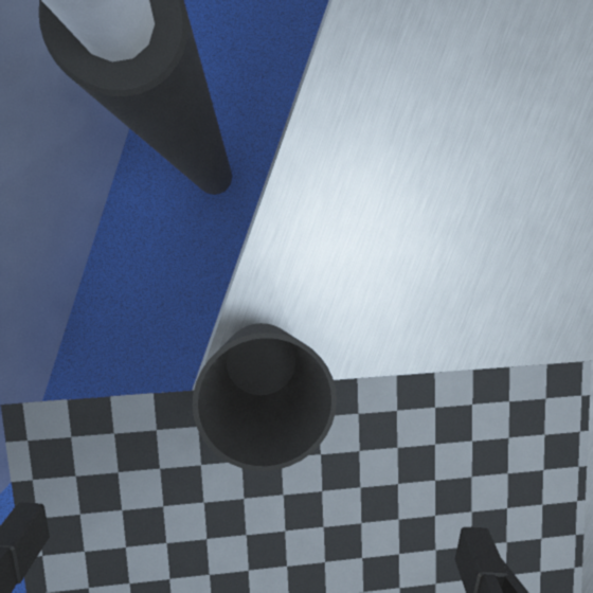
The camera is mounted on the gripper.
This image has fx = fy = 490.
What is the depth value of the point at (172, 398)? Give it in cm. Number only.
35.5
The cup located at (264, 399) is how far from the camera? Give it in cm. Number only.
35.1
How far is the point at (103, 29) from where the picture was taken? Give it in cm. Number only.
25.4
Could you estimate how far the point at (353, 183) is from the camera? Give it in cm. Number only.
34.7
Along the viewing direction, how far away is the point at (427, 166)? Give it in cm. Number only.
35.1
Estimate depth: the point at (469, 209). Give it in cm. Number only.
35.8
the camera and the point at (567, 177) less than 90 cm apart?
Yes
If you measured straight from the cup located at (264, 399) to the point at (567, 177) with a ruler, what would you get? Give it in cm. Number only.
27.9
